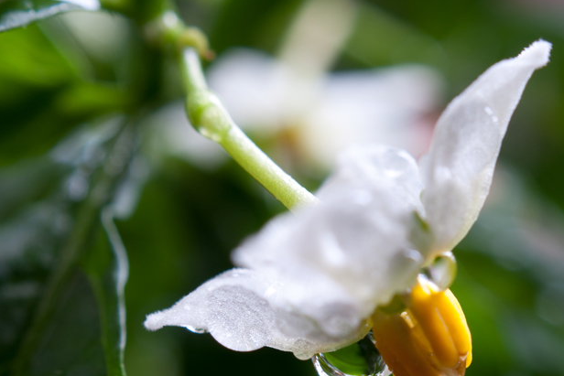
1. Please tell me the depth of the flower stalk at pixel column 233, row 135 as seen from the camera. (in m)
Relative to the camera, the flower stalk at pixel column 233, row 135 sits at a depth of 0.038 metres.
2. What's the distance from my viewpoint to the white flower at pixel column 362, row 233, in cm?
Relative to the camera, the white flower at pixel column 362, row 233 sits at a depth of 3.3 centimetres.
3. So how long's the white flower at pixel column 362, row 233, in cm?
End to end, the white flower at pixel column 362, row 233 spans about 1.7 centimetres.
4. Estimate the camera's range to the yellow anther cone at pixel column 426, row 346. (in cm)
The range from the camera to the yellow anther cone at pixel column 426, row 346 is 3.7 centimetres.
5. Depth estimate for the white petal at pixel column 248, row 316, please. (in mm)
The camera sees the white petal at pixel column 248, row 316 at a depth of 36 millimetres.
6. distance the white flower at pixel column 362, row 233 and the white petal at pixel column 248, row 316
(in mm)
The distance separating the white flower at pixel column 362, row 233 and the white petal at pixel column 248, row 316 is roughly 6 millimetres.
